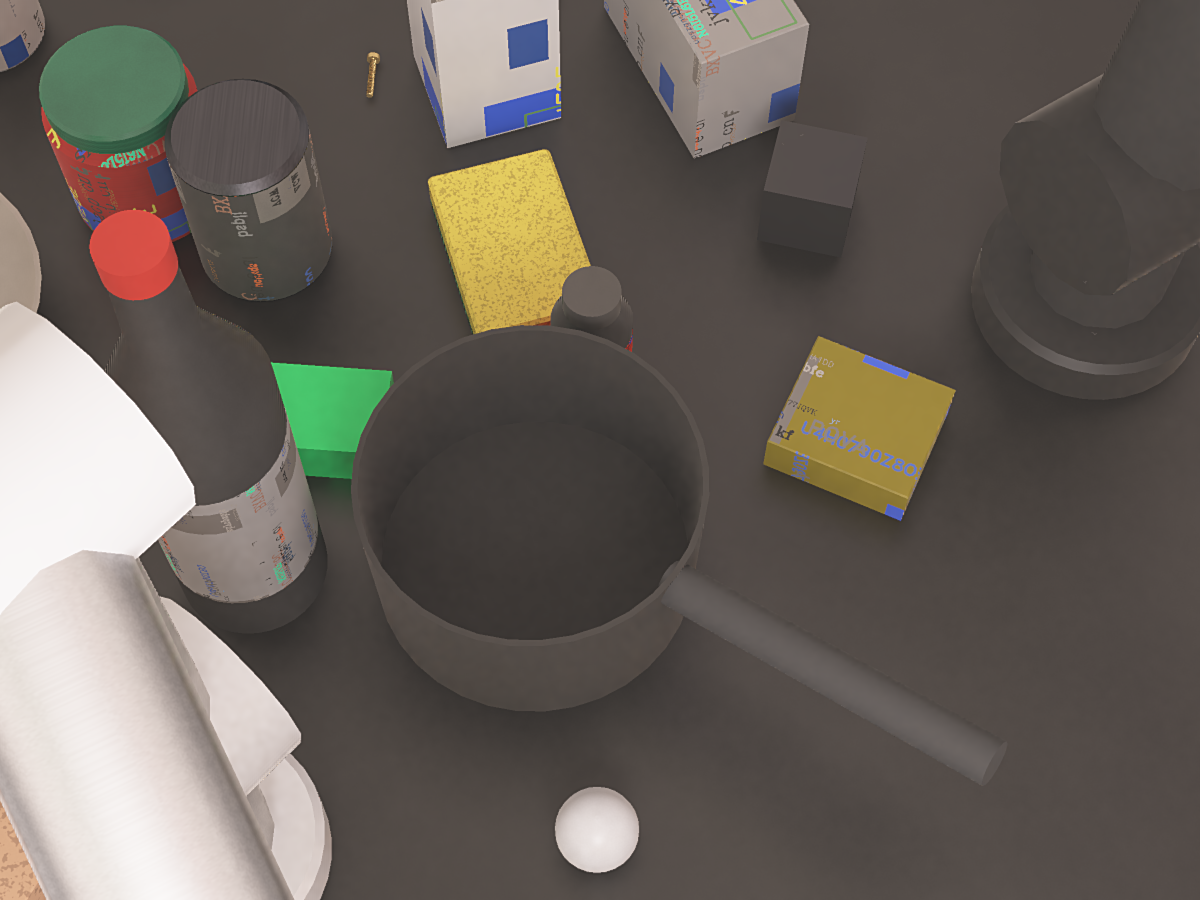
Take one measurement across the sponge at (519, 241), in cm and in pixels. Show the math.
Actual size ≈ 7.3 cm
Edges: (450, 264), (575, 224)
Size in pixels = √((575 - 450)² + (264 - 224)²) = 131 px
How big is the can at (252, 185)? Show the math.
Actual size ≈ 12.5 cm
Edges: (218, 82), (289, 296)
Size in pixels = √((289 - 218)² + (296 - 82)²) = 225 px
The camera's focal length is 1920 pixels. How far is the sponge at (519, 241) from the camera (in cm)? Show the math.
Distance = focal length · actual size / size in pixels = 1920 · 7.3 / 131 = 107.0 cm
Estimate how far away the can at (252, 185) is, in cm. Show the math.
Distance = focal length · actual size / size in pixels = 1920 · 12.5 / 225 = 106.7 cm
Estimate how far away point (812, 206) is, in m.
1.044
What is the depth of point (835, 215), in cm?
104.6
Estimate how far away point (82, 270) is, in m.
1.074
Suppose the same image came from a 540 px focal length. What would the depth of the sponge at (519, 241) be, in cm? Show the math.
Distance = focal length · actual size / size in pixels = 540 · 7.3 / 131 = 30.1 cm
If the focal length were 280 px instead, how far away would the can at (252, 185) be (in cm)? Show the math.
Distance = focal length · actual size / size in pixels = 280 · 12.5 / 225 = 15.6 cm
